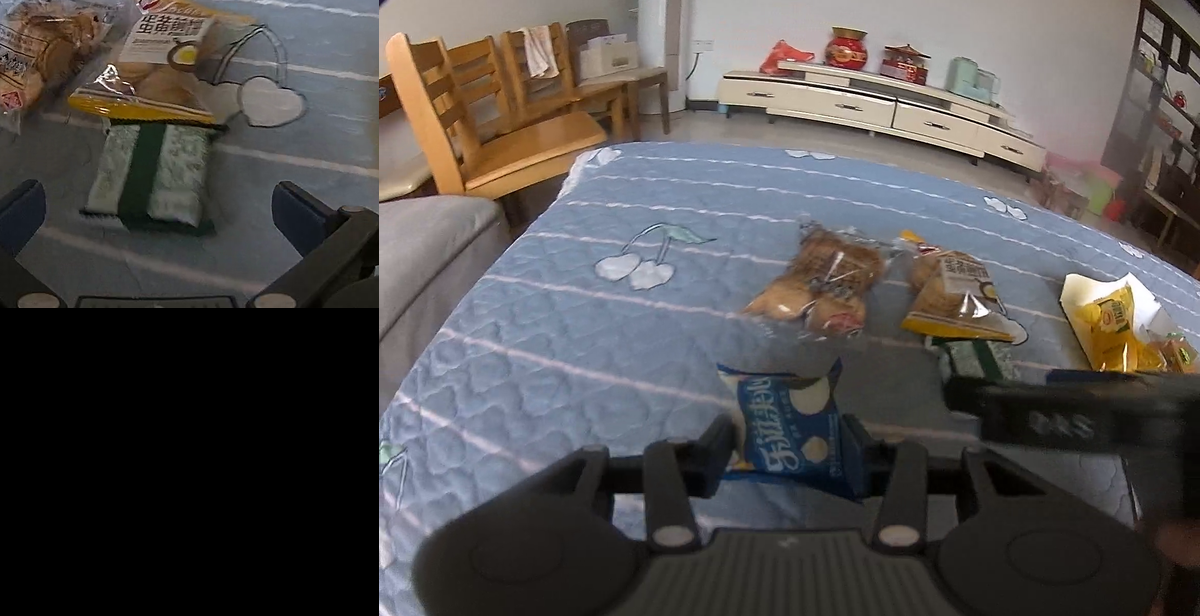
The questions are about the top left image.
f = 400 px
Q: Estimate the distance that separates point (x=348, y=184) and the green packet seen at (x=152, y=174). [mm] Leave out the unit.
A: 87
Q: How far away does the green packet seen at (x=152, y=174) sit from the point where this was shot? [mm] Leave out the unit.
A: 163
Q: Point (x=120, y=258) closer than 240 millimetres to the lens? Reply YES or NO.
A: YES.
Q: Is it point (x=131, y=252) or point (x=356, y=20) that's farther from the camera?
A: point (x=356, y=20)
